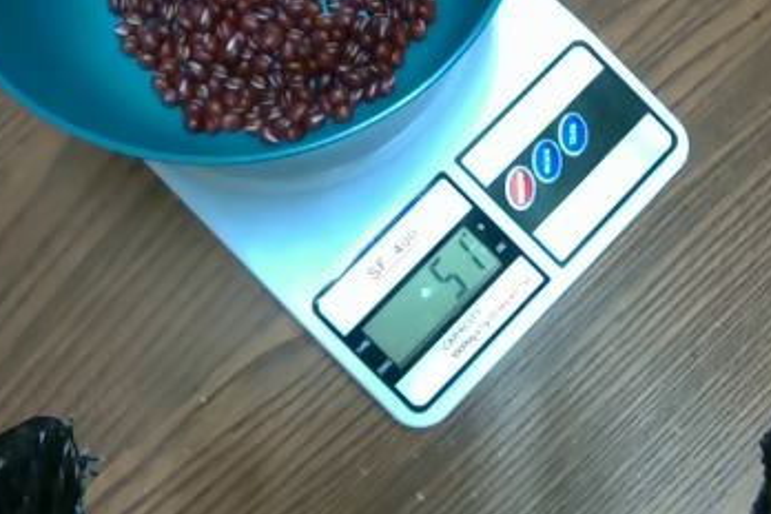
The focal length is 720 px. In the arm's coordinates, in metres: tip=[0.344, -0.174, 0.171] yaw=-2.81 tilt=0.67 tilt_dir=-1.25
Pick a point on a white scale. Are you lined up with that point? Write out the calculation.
White scale: at (419, 233)
Where the gripper would land if lowered vertically: (425, 397)
Gap right in the image: about -0.003 m
Gap up in the image: about 0.058 m
Image right, in the arm's axes = (cos(yaw), sin(yaw)) = (cos(-2.81), sin(-2.81)) = (-0.946, -0.326)
Image up, in the arm's axes = (-sin(yaw), cos(yaw)) = (0.326, -0.946)
Move = gap right * image right + gap up * image up = -0.003 * (-0.946, -0.326) + 0.058 * (0.326, -0.946) = (0.022, -0.054) m
New position = tip + move = (0.344, -0.174) + (0.022, -0.054) = (0.366, -0.228) m
Distance to move = sqrt(0.022^2 + (-0.054)^2) = 0.058 m
Lined up (within 0.02 m)? 0.058 >= 0.02, so no
